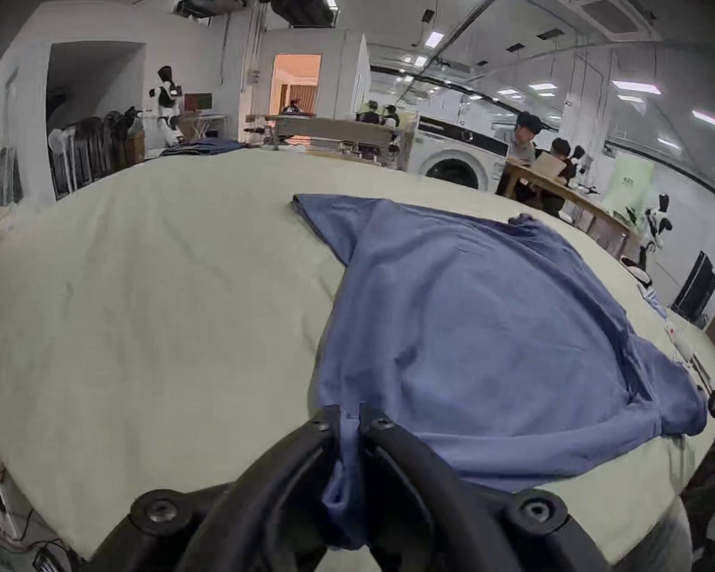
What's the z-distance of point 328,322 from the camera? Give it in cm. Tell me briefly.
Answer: I'd say 19.3 cm.
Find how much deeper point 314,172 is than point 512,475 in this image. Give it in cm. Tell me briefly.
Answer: Roughly 53.7 cm.
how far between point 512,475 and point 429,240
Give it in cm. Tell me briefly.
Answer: About 28.3 cm.
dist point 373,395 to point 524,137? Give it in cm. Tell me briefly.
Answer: They're about 253.5 cm apart.
